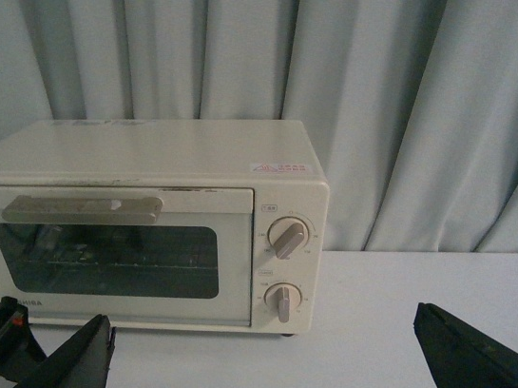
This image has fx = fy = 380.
Relative to where the hand is now, is the beige bar handle left or right?
1) right 2) left
2
What forward advance puts the fingertips level with the beige bar handle?
1) 4.0 inches 2) 8.2 inches 3) 1.0 inches 4) 2.0 inches
2
